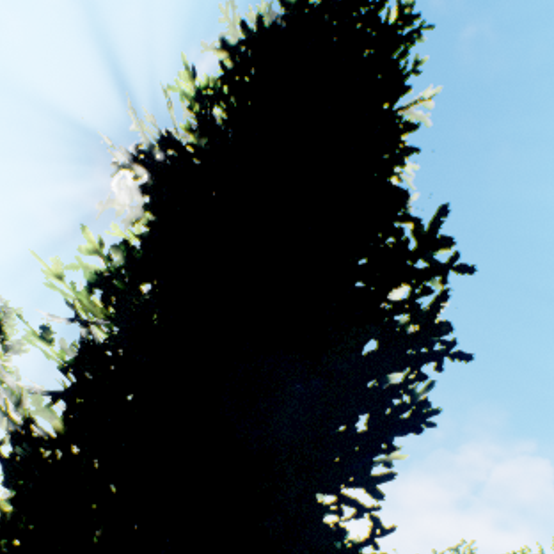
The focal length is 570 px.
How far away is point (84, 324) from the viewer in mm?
6365

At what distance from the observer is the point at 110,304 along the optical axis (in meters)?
6.46

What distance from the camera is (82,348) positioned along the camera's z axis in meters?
5.54

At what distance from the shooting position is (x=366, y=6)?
9995 mm

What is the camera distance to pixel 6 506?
6.29 meters

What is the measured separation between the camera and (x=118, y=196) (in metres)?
9.27

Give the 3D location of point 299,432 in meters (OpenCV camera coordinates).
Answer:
(0.20, 1.59, 5.60)

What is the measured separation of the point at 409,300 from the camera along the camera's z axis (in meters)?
7.18

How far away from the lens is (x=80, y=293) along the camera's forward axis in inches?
248

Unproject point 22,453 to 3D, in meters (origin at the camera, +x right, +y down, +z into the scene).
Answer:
(-2.30, 1.61, 4.69)

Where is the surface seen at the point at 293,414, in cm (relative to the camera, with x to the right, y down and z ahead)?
(16, 151, 601)

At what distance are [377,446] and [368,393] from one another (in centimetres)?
74

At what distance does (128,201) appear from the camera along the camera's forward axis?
9073 mm
